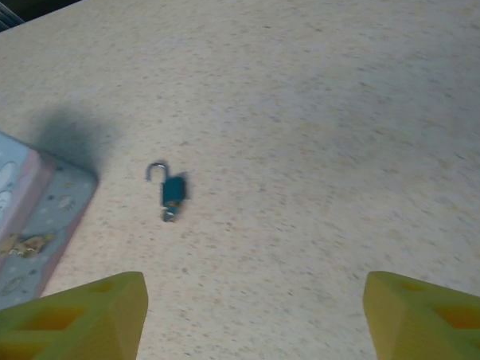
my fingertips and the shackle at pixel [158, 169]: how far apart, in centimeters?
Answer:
roughly 26.1 cm
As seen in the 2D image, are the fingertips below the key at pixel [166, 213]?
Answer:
Yes.
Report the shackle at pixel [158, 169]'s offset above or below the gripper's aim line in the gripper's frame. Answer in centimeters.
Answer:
Move 7.2 cm down.
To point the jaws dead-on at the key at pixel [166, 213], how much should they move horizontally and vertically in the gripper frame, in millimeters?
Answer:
Move 83 mm to the left and 97 mm down.
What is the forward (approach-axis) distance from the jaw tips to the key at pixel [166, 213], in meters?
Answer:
About 0.184 m.
